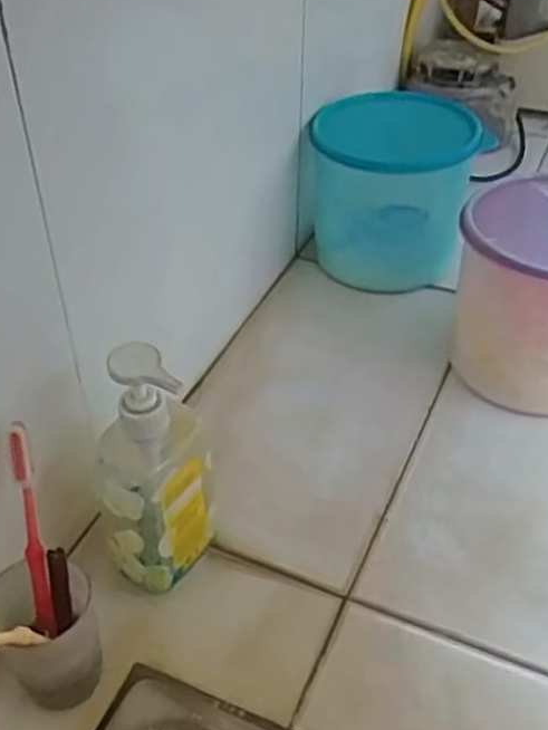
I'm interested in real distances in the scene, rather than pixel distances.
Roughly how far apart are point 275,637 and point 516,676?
0.528 ft

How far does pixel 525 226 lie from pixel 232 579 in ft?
1.198

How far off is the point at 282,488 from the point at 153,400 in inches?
7.80

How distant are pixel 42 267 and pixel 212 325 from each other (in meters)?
0.838

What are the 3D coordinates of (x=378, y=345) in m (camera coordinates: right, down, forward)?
(0.101, -0.018, 0.793)

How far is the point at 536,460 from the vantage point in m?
0.678

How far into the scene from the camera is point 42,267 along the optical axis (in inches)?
19.68

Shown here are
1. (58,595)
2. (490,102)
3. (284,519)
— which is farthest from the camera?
(490,102)

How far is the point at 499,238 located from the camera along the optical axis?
2.127 feet

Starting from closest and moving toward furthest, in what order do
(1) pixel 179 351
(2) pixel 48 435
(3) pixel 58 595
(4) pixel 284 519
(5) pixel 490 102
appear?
(3) pixel 58 595 < (2) pixel 48 435 < (4) pixel 284 519 < (5) pixel 490 102 < (1) pixel 179 351

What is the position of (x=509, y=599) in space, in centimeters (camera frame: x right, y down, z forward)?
(16.8, 16.9, 58.3)

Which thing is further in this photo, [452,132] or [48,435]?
[452,132]

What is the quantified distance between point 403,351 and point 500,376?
0.104 meters

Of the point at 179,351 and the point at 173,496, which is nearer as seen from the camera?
the point at 173,496

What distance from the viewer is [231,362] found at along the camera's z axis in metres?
0.757

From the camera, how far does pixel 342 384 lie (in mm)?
753

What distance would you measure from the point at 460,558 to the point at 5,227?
40.1cm

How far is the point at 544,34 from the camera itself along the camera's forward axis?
1.073 m

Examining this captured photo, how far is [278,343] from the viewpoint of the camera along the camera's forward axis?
2.573 ft

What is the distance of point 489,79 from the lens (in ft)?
3.404

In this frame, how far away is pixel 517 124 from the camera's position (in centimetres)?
109.1

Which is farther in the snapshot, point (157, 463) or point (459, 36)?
point (459, 36)

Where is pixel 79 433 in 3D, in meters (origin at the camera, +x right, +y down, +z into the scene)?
(-0.136, 0.048, 0.551)
